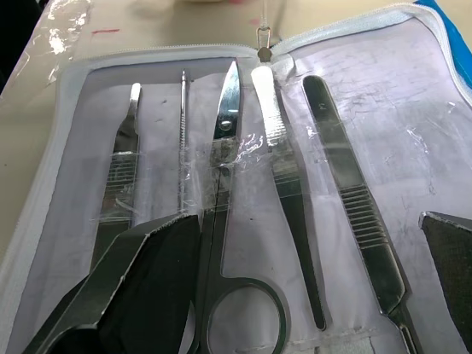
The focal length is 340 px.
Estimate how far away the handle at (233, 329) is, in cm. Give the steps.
Real size ~ 2.3 cm
Edges: (202, 328), (286, 331)
Apparent size = sqrt((286 - 202)**2 + (331 - 328)**2) = 84 px
Depth = focal length * real size / apparent size = 340 * 2.3 / 84 = 9.3 cm
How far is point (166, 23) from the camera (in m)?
0.20
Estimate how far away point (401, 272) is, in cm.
9.5
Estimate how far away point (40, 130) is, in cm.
15.2
